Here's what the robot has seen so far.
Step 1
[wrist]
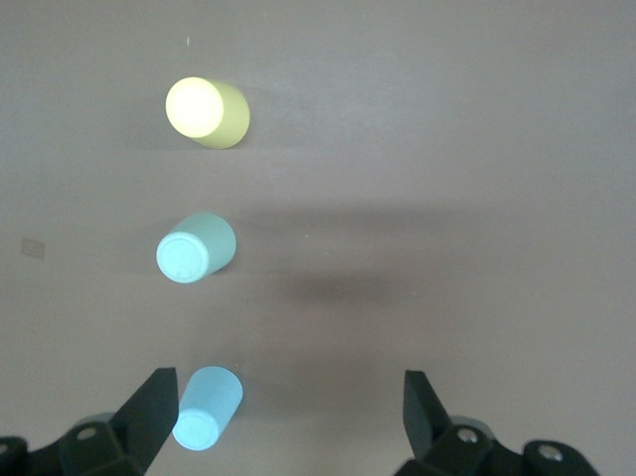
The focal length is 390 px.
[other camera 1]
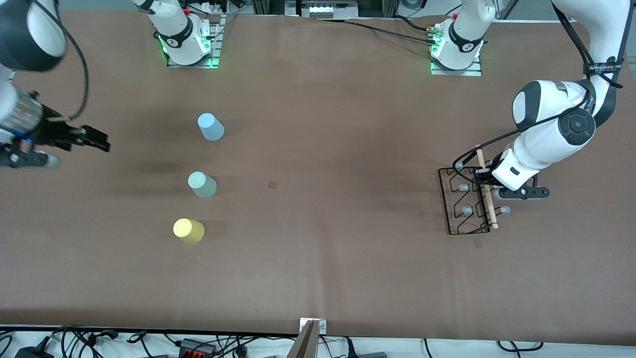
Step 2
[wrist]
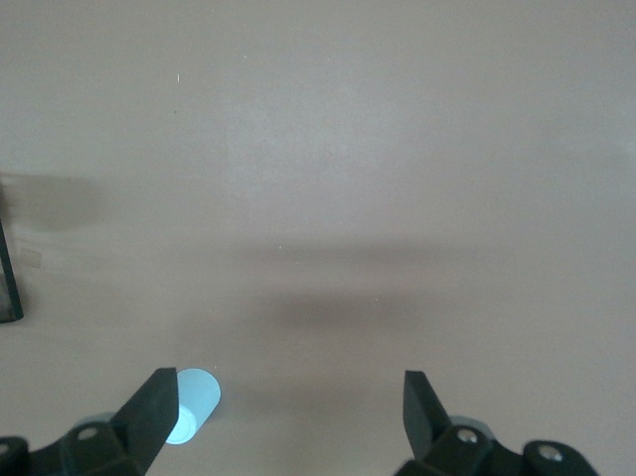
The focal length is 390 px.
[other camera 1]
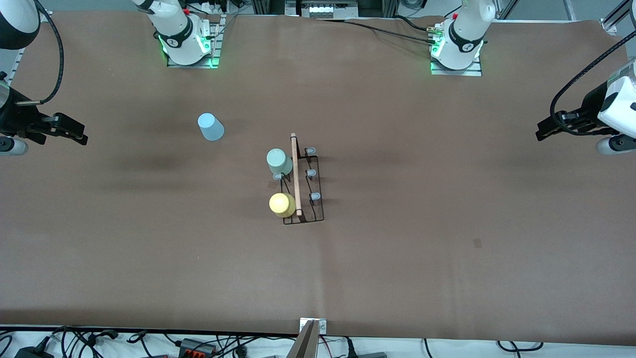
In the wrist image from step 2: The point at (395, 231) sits 53cm from the camera.
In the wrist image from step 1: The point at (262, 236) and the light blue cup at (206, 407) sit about 21cm from each other.
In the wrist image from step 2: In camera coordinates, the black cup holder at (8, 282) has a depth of 54cm.
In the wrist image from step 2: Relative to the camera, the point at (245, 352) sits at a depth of 56cm.
